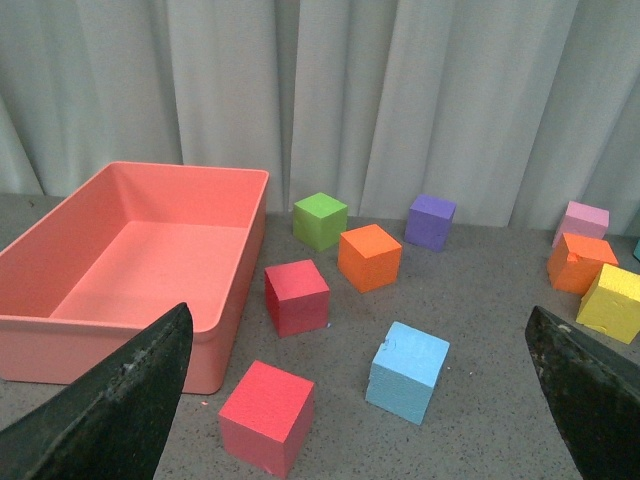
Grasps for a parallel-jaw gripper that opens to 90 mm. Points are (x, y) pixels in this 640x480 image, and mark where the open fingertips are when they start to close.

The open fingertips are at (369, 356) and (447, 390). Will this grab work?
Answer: Yes

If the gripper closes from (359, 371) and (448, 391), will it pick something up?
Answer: Yes

